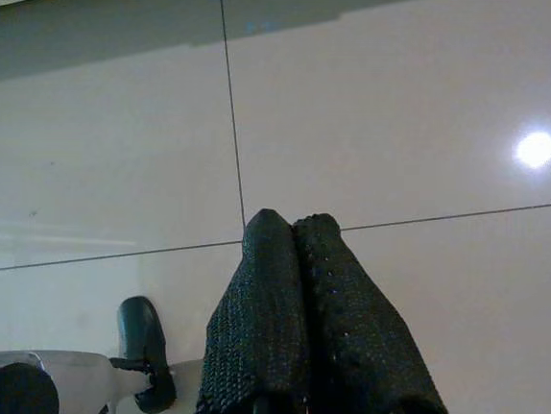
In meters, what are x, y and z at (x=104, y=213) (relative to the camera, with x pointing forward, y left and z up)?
(0.702, 0.318, -0.012)

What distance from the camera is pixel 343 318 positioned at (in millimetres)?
63

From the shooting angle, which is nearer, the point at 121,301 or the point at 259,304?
the point at 259,304

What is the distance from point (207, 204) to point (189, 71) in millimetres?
256

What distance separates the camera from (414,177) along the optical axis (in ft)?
2.079

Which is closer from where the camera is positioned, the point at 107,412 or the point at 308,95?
the point at 107,412

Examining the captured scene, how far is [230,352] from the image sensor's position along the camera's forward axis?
0.058 m

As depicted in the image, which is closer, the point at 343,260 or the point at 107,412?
the point at 343,260

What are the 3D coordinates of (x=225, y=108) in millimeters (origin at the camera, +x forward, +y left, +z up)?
(692, 92, 179)

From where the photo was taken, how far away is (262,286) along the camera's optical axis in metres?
0.065

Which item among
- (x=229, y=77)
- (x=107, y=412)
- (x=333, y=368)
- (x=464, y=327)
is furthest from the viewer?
(x=229, y=77)

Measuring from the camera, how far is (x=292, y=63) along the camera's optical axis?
686 millimetres

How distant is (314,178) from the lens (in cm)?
65.6

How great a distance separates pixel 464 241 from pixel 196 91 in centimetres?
52.9

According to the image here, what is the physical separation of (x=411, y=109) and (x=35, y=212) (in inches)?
28.16

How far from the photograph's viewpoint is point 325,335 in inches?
2.47

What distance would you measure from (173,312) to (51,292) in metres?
0.241

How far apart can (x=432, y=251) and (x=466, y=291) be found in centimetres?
7.9

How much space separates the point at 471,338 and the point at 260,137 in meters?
0.468

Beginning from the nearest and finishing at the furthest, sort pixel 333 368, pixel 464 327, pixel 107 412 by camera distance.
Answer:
pixel 333 368
pixel 107 412
pixel 464 327

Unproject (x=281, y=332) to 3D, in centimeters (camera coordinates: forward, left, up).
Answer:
(5.9, -0.1, -1.9)

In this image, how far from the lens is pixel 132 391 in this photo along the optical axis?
21.60 inches

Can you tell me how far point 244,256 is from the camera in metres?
0.076
